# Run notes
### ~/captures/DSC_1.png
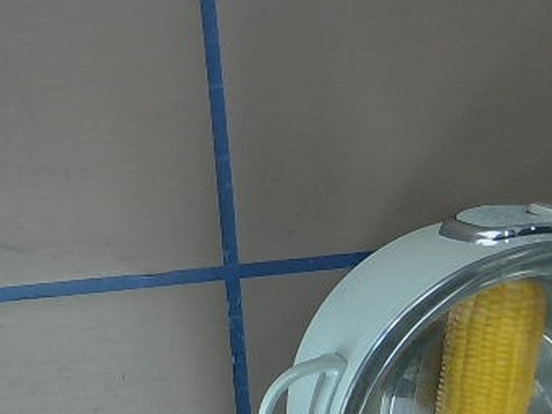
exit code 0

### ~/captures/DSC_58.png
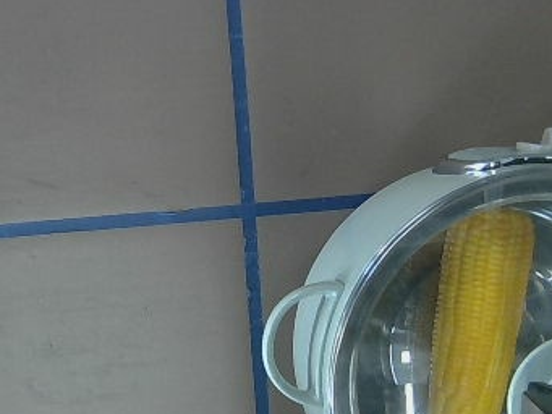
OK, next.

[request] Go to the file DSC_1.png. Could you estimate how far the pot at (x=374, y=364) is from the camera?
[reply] Around 37.4 cm
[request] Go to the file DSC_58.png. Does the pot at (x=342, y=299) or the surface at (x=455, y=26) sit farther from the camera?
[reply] The surface at (x=455, y=26)
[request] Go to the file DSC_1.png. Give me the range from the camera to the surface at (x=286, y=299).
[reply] Around 50.3 cm
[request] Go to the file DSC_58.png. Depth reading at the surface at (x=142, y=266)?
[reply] Around 53.1 cm
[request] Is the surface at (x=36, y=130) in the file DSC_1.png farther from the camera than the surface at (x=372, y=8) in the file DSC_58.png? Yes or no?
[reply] No
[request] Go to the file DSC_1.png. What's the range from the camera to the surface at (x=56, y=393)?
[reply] Around 48.3 cm
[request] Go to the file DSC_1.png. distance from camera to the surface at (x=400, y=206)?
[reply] Around 51.2 cm
